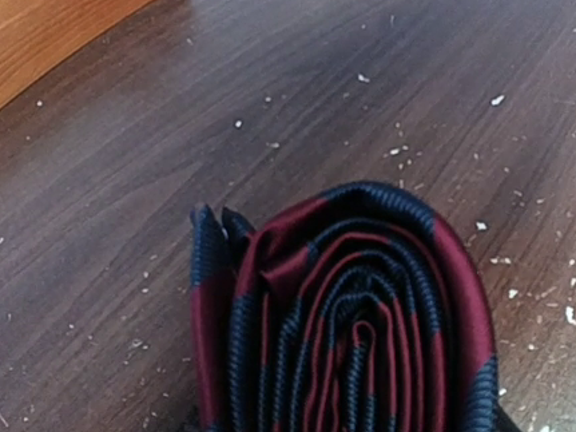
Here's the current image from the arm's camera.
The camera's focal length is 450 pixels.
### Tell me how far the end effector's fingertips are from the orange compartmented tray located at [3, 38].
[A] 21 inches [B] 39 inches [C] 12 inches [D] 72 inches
[C]

